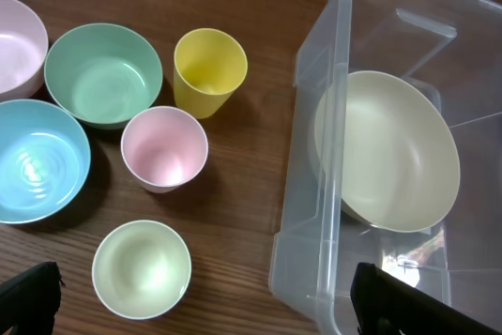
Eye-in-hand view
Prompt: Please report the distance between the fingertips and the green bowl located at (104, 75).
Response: 33 cm

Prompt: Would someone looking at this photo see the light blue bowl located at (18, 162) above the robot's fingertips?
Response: yes

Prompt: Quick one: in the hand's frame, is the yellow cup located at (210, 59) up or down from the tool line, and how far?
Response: up by 3 cm

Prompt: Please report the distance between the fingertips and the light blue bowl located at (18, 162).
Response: 30 cm

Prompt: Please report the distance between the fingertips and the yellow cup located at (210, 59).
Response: 30 cm

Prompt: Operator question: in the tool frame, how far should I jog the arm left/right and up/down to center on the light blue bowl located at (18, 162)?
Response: left by 20 cm / down by 6 cm

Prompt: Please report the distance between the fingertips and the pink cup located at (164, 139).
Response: 25 cm

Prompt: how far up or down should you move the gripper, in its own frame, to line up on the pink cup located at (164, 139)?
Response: down by 4 cm

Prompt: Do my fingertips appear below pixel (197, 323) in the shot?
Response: no

